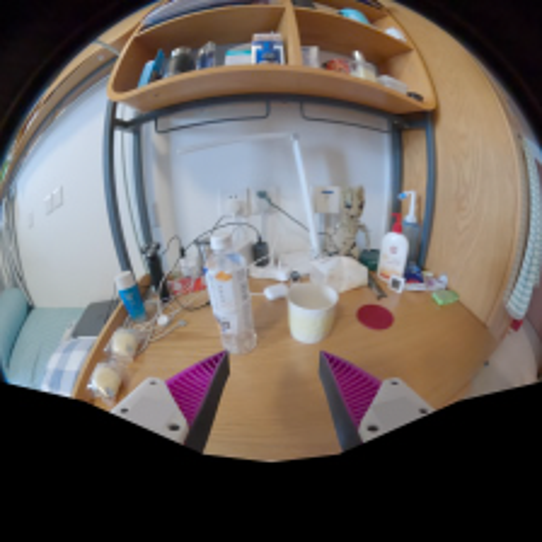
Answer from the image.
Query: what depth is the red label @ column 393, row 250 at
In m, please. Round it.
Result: 0.54
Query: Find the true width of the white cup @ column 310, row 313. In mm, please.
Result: 85
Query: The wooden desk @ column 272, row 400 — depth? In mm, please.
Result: 292
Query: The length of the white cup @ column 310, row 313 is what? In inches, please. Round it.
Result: 5
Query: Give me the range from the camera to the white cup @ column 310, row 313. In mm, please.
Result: 363
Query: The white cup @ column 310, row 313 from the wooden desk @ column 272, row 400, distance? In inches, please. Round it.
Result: 7
